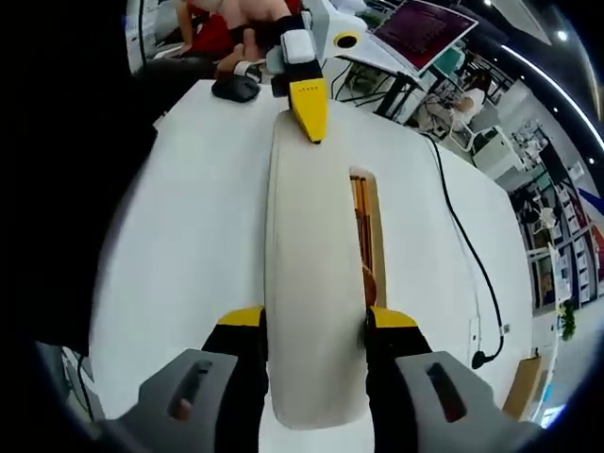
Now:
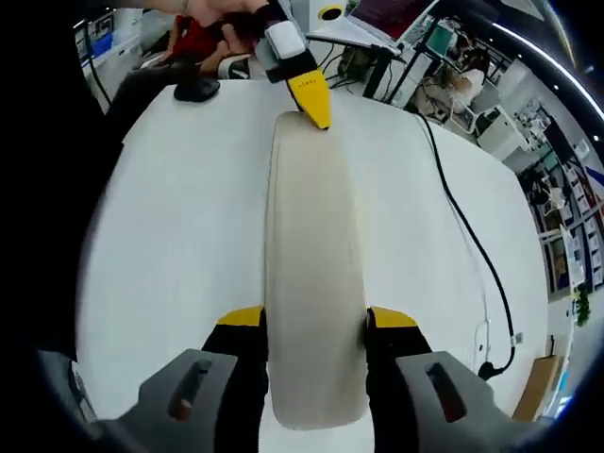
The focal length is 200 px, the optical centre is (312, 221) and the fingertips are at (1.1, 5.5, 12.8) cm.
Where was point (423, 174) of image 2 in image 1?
[427, 189]
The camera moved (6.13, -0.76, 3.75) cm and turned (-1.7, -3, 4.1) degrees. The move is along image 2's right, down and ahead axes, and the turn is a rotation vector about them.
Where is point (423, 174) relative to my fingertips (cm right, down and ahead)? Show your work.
Same point in image 1: (427, 189)
Lens distortion: too large to triangulate
Estimated depth ≈ 28.3 cm
Right of the camera ≈ 18.1 cm
Down from the camera ≈ -7.8 cm
From the fingertips = (right, down, depth) − fingertips = (18.1, -7.8, 28.3) − (1.1, 5.5, 12.8) = (17.0, -13.3, 15.5) cm
Between the fingers? no
